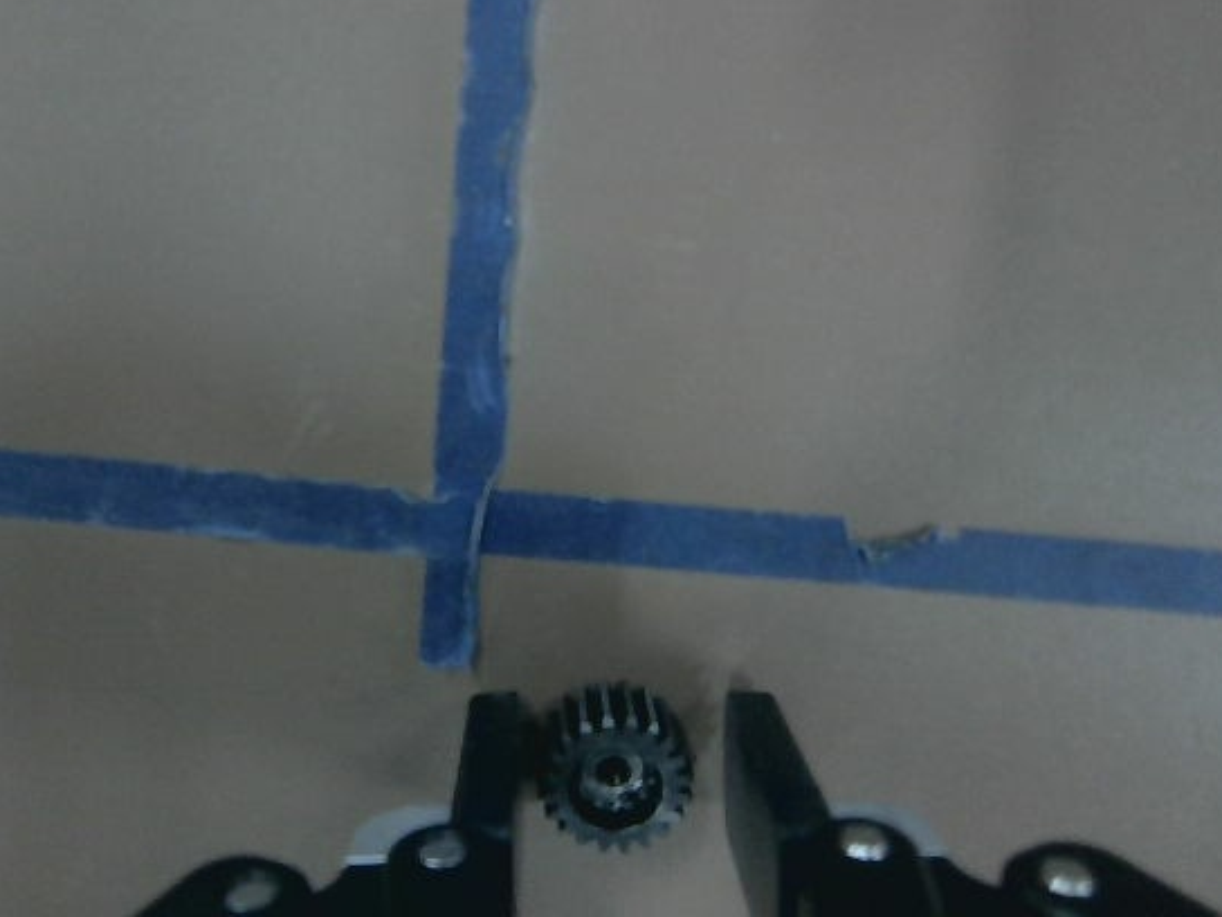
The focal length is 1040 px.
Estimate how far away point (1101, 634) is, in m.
0.154
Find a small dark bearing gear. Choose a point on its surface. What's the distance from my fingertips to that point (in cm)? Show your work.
Where the fingertips would meet: at (621, 755), depth ≈ 16.0 cm
Small dark bearing gear: at (616, 781), depth ≈ 15.3 cm
Forward = object depth - fingertip depth = 15.3 - 16.0 = -0.7 cm
Right of the fingertips ≈ -0.1 cm
Down from the fingertips ≈ 0.1 cm
Distance = √(forward² + right² + down²) = √((-0.7)² + (-0.1)² + 0.1²) = 0.7 cm
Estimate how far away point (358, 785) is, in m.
0.160
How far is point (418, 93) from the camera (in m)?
0.141
